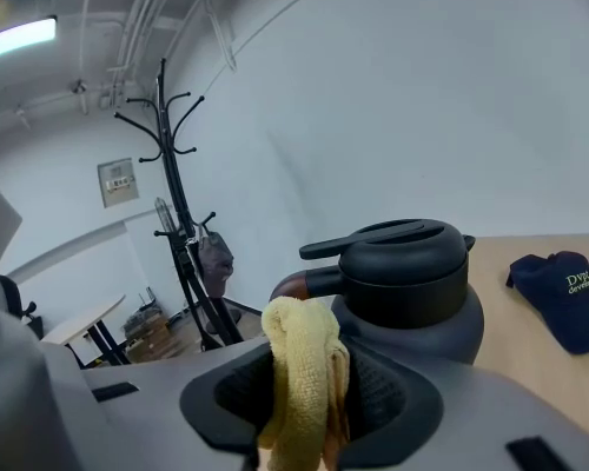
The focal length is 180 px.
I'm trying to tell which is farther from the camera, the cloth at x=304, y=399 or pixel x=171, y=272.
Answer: pixel x=171, y=272
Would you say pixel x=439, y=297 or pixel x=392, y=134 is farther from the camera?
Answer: pixel x=392, y=134
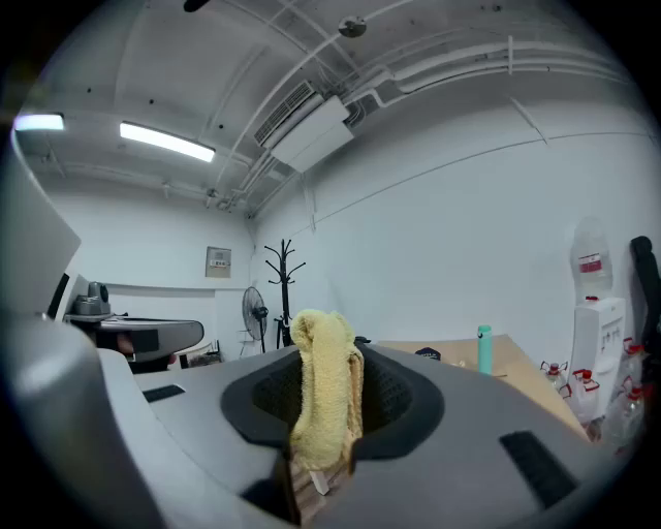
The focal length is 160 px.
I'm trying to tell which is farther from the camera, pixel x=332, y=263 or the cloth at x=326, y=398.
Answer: pixel x=332, y=263
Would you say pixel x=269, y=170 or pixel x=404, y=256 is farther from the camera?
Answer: pixel x=269, y=170
